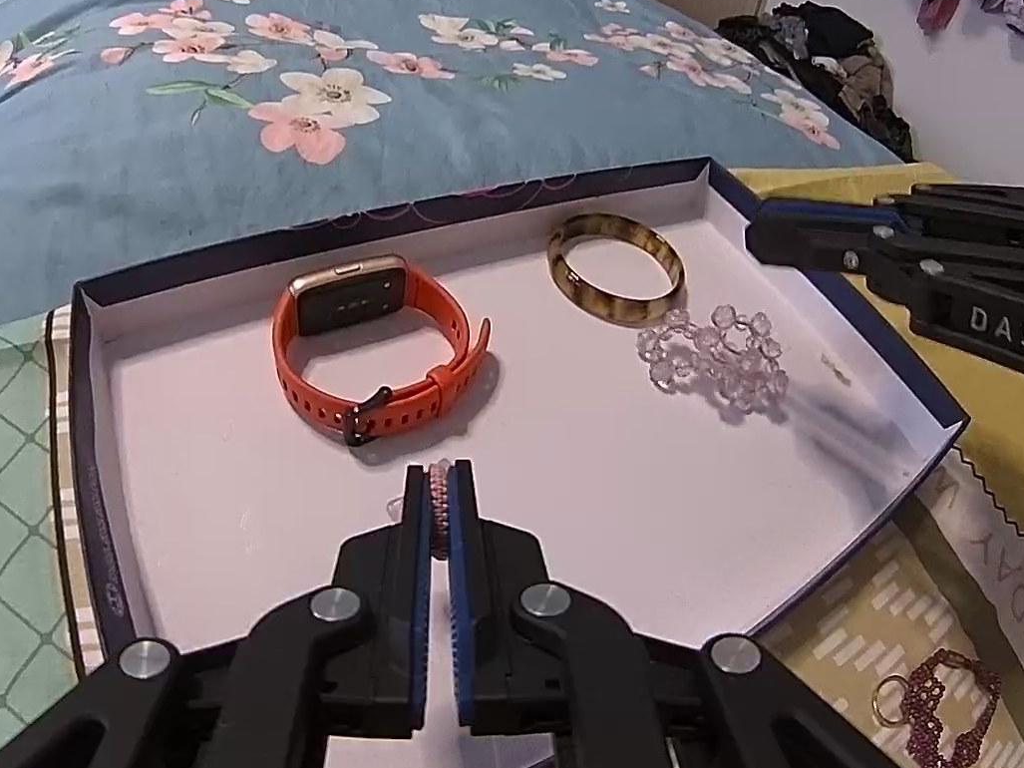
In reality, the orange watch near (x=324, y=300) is 66 millimetres wide.
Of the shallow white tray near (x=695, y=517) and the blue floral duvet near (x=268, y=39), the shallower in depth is the shallow white tray.
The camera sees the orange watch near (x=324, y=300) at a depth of 209 millimetres.
